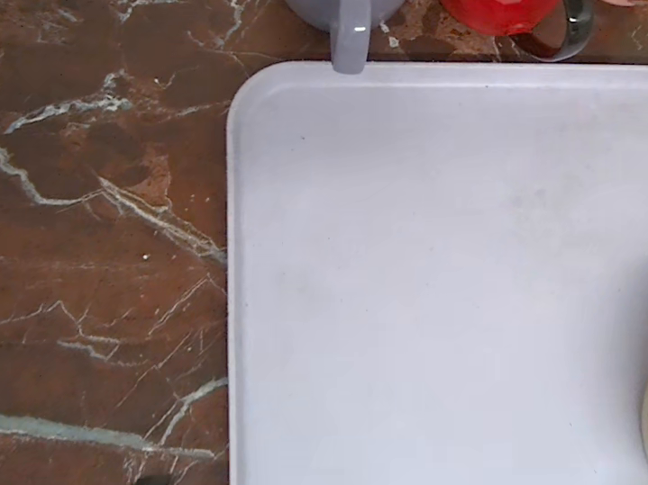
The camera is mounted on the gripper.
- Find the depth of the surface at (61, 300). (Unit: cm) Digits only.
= 31.4
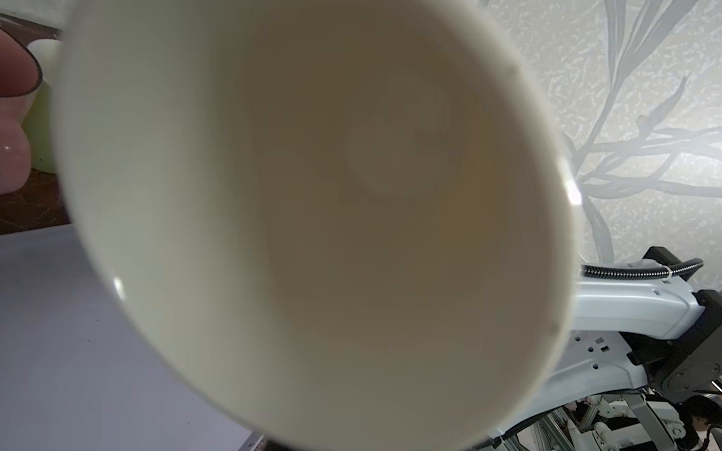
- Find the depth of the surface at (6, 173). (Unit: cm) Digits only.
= 22.6
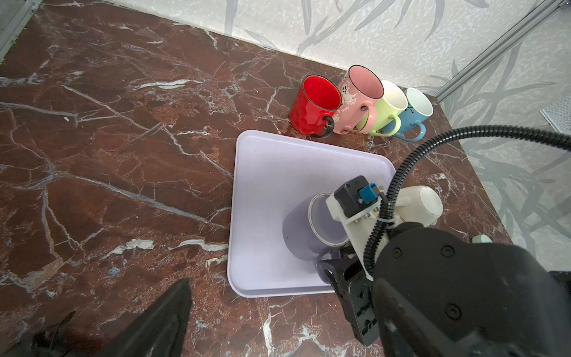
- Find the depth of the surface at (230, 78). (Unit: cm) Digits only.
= 44.7
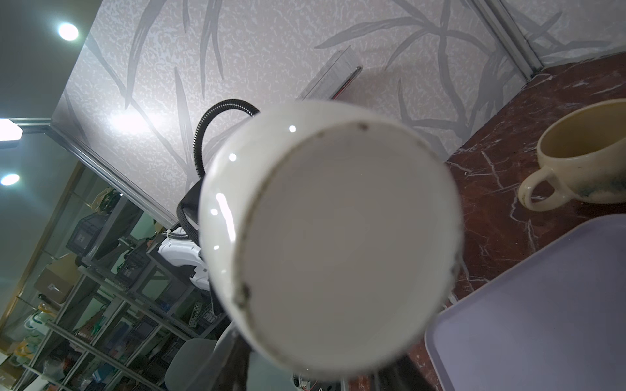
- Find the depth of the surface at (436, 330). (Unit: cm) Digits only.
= 32.4
